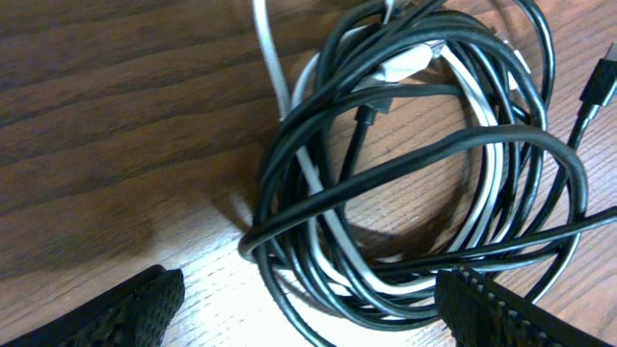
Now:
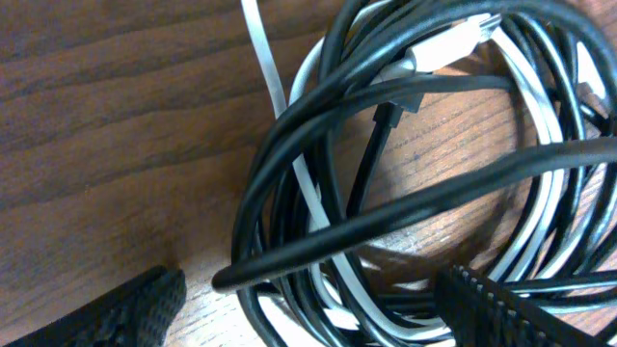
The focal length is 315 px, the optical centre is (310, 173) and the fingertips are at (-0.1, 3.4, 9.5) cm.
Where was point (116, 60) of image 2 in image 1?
[147, 74]
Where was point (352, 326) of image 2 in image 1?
[346, 292]
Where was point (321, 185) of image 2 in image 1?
[319, 166]
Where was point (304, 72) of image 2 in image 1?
[300, 83]
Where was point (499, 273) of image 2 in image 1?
[460, 242]
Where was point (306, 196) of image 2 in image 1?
[306, 175]
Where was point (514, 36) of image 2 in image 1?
[459, 54]
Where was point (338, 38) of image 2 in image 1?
[327, 57]
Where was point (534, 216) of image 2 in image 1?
[483, 196]
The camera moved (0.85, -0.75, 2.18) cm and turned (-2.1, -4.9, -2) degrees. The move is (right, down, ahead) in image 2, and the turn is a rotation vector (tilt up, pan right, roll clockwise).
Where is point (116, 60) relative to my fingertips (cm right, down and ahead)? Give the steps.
Same point in image 1: (147, 74)
Lens distortion: small
Corrected for the turn = (147, 74) rotated by (2.1, 4.9, 2) degrees = (182, 60)
Disparity in x = 182 - 116 = 66 px
Pixels from centre = 182 - 310 = -128 px
Depth = (focal length · move right - pixels from centre · move ahead) / disparity = (315 · 0.85 - (-128) · 2.18) / 66 = (267.75 - (-279.04)) / 66 = 546.79 / 66 = 8.3 cm
Right of the camera = (x - centre x) · depth / focal length = (116 - 310) · 8.3 / 315 = -5.1 cm
Down from the camera = (y - centre y) · depth / focal length = (60 - 173) · 8.3 / 315 = -3.0 cm
Offset = (right, down, depth) - fingertips = (-5.1, -3.0, 8.3) - (-0.1, 3.4, 9.5) = (-5.0, -6.4, -1.2) cm
Between the fingers? no
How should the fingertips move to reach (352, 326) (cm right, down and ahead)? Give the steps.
Same point in image 1: (346, 292)
Lens distortion: small
Corrected for the turn = (346, 292) rotated by (2.1, 4.9, 2) degrees = (369, 282)
Disparity in y = 282 - 326 = -44 px
Pixels from centre = 282 - 173 = 109 px
Depth = (focal length · move down - pixels from centre · move ahead) / disparity = (315 · (-0.75) - 109 · 2.18) / (-44) = (-236.25 - 237.62) / (-44) = -473.87 / (-44) = 10.8 cm
Right of the camera = (x - centre x) · depth / focal length = (352 - 310) · 10.8 / 315 = 1.4 cm
Down from the camera = (y - centre y) · depth / focal length = (326 - 173) · 10.8 / 315 = 5.2 cm
Offset = (right, down, depth) - fingertips = (1.4, 5.2, 10.8) - (-0.1, 3.4, 9.5) = (1.5, 1.8, 1.3) cm
Between the fingers? no
